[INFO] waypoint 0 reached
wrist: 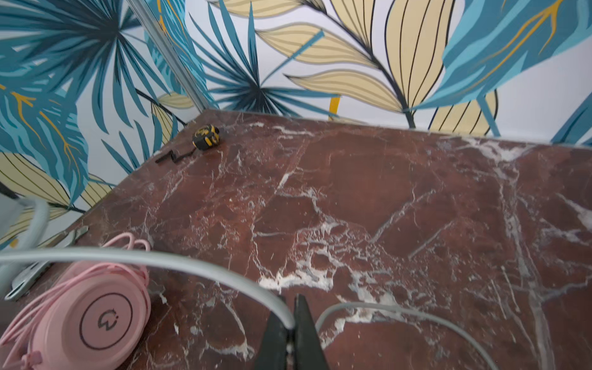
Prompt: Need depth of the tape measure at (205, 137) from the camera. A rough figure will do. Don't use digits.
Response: five hundred six millimetres

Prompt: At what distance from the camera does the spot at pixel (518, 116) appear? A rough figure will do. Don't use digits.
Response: two hundred ninety-eight millimetres

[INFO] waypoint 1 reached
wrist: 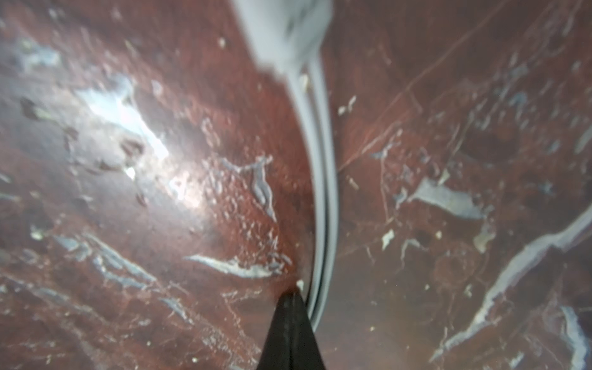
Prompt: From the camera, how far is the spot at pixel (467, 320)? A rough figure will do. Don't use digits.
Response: one hundred seventeen millimetres

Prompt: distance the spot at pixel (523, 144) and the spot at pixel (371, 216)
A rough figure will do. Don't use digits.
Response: fifty-seven millimetres

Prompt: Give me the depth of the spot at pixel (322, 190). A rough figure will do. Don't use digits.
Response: seventy-seven millimetres

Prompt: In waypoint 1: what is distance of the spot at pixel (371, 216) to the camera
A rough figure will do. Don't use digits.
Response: eighty-three millimetres

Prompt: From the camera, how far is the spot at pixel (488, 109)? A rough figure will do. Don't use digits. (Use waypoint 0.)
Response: three hundred eleven millimetres

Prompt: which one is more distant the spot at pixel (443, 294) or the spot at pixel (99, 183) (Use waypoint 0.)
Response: the spot at pixel (99, 183)

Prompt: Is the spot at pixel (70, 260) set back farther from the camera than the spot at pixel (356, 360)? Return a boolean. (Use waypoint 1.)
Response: false

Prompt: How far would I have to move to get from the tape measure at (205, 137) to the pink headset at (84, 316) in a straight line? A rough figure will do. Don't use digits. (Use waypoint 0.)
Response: three hundred seventy-three millimetres

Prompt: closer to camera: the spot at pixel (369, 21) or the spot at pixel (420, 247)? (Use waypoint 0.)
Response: the spot at pixel (420, 247)

